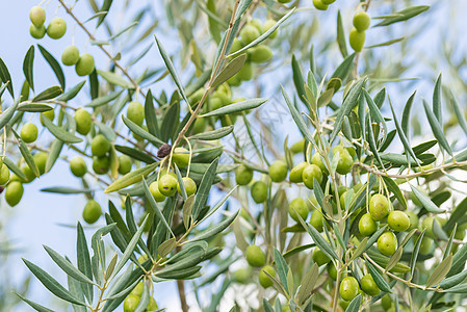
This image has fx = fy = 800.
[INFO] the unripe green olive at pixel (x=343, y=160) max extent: 21 millimeters
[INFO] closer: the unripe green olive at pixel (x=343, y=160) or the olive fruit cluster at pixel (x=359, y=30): the unripe green olive
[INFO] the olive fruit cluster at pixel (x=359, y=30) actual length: 35 millimeters
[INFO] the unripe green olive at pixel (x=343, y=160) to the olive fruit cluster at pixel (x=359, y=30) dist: 150 millimeters
